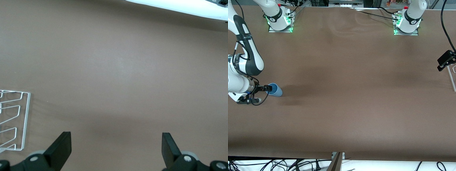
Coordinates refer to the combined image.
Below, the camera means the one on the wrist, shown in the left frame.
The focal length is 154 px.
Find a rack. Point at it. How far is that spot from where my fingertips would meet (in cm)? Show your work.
Where the fingertips would meet: at (117, 135), depth ≈ 16.4 cm
Rack: at (14, 119), depth ≈ 60.7 cm
Ahead = object depth − fingertip depth = 60.7 − 16.4 = 44.3 cm
Right of the fingertips ≈ -43.8 cm
Down from the fingertips ≈ 10.6 cm
Distance = √(ahead² + right² + down²) = √(44.3² + (-43.8)² + 10.6²) = 63.2 cm
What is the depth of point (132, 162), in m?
0.617
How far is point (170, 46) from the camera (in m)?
0.634
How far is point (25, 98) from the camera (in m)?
0.610
